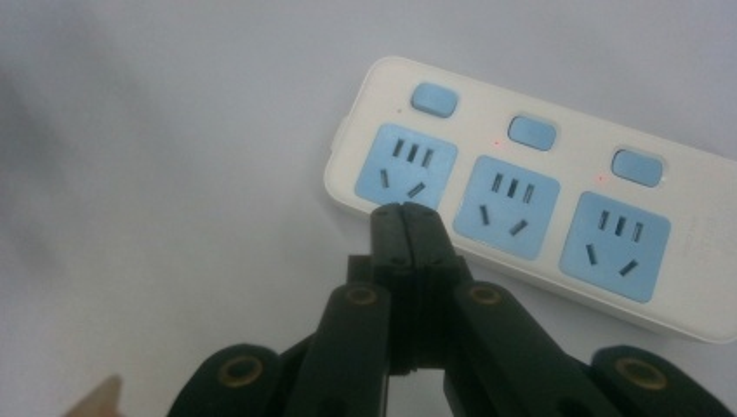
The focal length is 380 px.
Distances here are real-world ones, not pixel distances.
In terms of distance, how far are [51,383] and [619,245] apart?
0.262 m

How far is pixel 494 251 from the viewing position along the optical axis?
0.478ft

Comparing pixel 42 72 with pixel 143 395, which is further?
pixel 42 72

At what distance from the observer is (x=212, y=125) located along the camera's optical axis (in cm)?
19.9

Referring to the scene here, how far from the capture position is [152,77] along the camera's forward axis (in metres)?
0.207

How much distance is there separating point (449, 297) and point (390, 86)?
114 mm

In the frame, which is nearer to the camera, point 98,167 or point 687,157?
point 687,157

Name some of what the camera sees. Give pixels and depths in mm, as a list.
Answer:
- power strip (537, 200): 147 mm

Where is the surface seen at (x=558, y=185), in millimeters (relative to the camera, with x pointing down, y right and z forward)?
(-9, 75, 148)

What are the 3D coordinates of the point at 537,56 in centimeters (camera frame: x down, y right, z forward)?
(-7.7, 8.6, 19.1)

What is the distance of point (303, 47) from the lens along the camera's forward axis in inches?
7.97

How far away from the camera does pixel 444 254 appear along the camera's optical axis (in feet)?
0.280

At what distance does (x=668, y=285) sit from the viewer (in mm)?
138

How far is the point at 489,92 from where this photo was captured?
0.159 metres

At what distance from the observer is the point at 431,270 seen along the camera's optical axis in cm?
8.1

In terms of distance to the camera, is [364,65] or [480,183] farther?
[364,65]

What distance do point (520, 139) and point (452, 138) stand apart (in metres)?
0.027

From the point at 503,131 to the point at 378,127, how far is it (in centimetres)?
5.2
